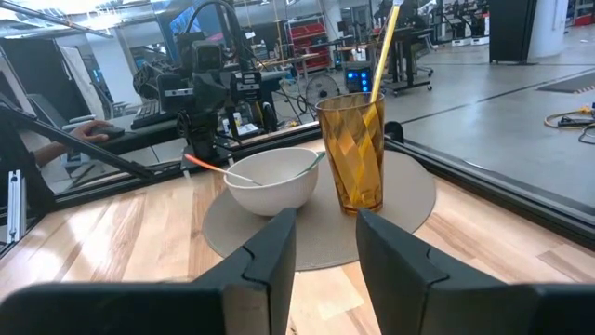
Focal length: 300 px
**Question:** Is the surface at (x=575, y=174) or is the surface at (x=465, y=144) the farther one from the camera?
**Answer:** surface at (x=465, y=144)

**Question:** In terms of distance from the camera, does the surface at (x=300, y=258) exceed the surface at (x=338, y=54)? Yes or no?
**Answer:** no

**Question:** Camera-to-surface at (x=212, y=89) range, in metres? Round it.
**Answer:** 0.5

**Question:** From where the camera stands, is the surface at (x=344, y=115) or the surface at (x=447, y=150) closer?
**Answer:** surface at (x=344, y=115)

